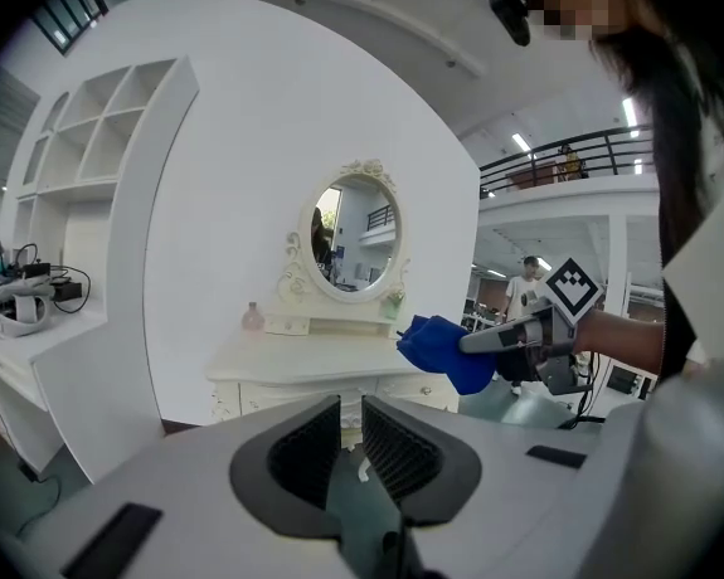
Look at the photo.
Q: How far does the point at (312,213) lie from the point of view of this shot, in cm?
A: 79.0cm
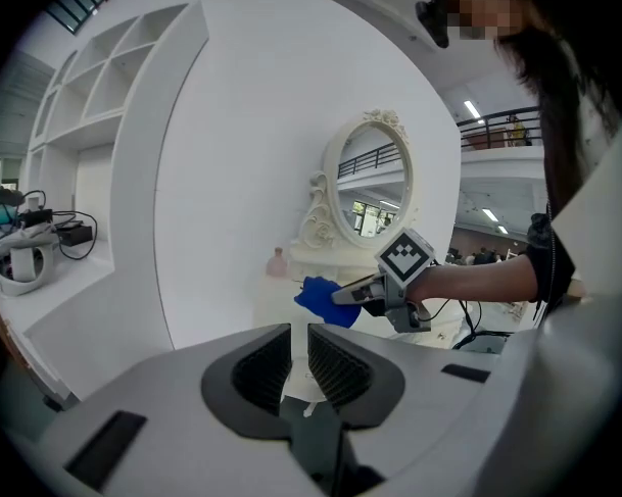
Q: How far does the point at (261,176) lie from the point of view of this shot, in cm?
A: 57.8cm
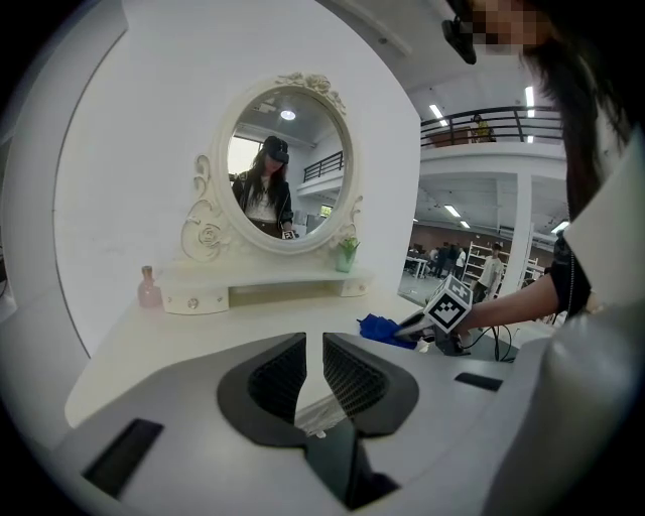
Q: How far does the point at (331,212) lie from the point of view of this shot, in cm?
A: 62.5cm
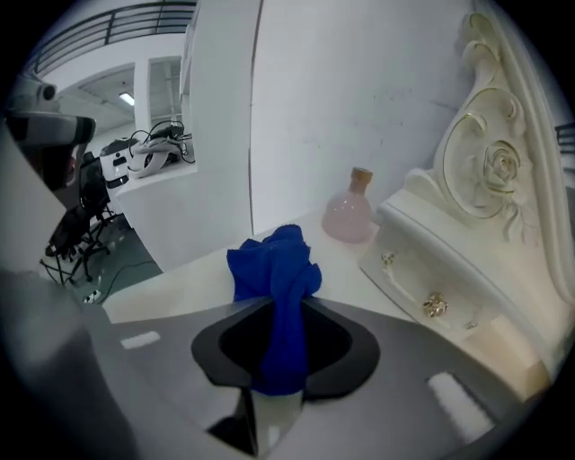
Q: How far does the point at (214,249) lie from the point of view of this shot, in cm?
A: 73.8cm
